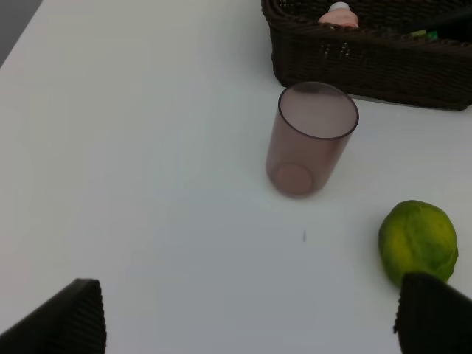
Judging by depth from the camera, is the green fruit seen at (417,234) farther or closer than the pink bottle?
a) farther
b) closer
b)
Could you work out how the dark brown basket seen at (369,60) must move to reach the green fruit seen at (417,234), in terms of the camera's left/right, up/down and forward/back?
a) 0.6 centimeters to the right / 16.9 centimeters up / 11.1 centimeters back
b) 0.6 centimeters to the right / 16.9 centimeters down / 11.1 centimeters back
b)
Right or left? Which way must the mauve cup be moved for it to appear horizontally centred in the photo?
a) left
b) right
a)
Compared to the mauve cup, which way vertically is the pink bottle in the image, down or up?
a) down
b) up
b)
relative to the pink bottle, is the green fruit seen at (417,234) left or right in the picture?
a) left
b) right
b)
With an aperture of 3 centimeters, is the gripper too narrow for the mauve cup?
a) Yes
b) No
a)
